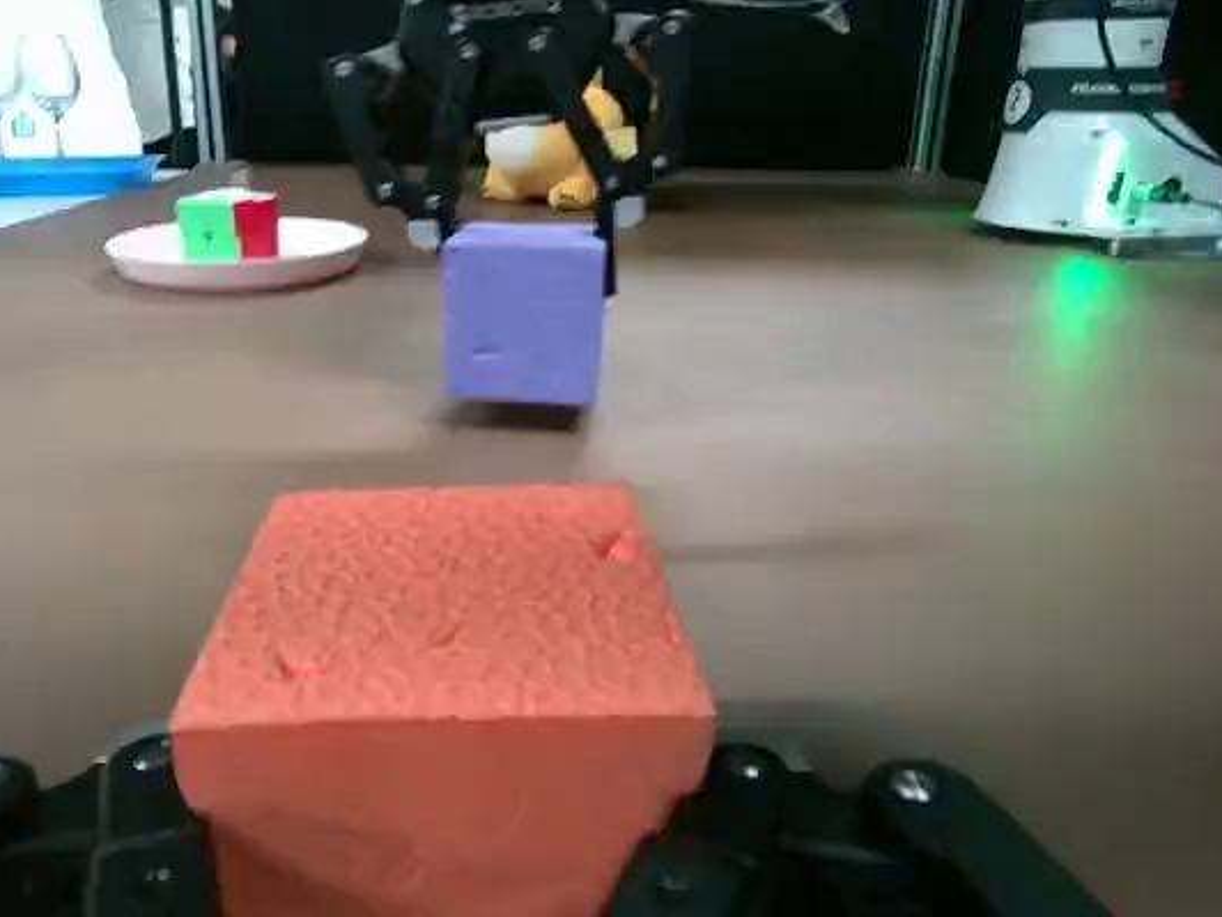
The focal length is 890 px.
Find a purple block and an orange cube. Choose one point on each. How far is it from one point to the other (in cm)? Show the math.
Purple block: pixel (527, 311), depth ≈ 34.6 cm
Orange cube: pixel (446, 676), depth ≈ 10.2 cm
Difference in the image plane ≈ 6.1 cm
Depth difference = 34.6 − 10.2 = 24.4 cm
Straight-line distance = √(difference in the image plane² + depth difference²) = √(6.1² + 24.4²) = 25.2 cm
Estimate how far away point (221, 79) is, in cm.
138.1
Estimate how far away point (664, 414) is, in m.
0.378
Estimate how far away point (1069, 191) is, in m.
0.779
